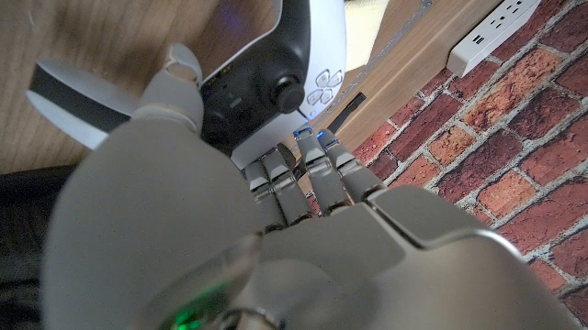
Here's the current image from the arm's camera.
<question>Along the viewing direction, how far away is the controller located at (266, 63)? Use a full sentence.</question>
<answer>The controller located at (266, 63) sits 10.0 cm from the camera.</answer>
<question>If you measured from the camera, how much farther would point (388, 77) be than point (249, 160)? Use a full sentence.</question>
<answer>Relative to the camera, point (388, 77) is deeper than point (249, 160) by 25.8 cm.</answer>
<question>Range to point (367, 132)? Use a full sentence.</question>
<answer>The distance from the camera to point (367, 132) is 55.0 cm.</answer>
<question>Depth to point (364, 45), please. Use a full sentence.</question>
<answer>The estimated depth of point (364, 45) from the camera is 26.1 cm.</answer>
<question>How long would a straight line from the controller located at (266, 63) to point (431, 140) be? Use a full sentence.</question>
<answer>A string stretched from the controller located at (266, 63) to point (431, 140) would measure 57.0 cm.</answer>
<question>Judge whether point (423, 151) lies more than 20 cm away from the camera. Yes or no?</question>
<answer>yes</answer>
